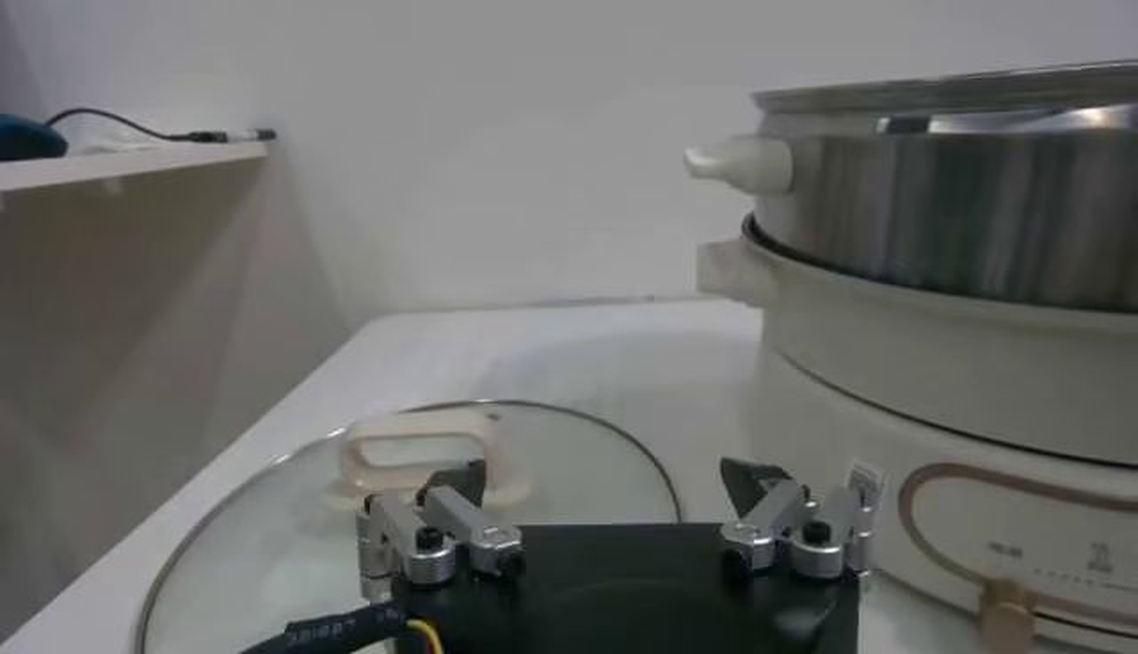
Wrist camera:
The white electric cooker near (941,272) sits 208mm from the camera.
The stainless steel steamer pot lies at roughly 186mm from the camera.
